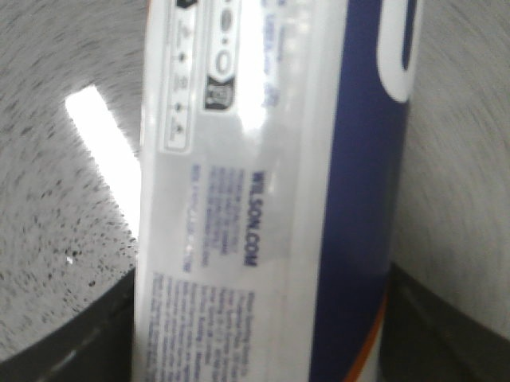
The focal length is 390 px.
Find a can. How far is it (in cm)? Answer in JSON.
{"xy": [275, 107], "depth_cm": 8.4}
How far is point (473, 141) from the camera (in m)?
0.206
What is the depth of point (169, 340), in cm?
7.8
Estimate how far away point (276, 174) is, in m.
0.086
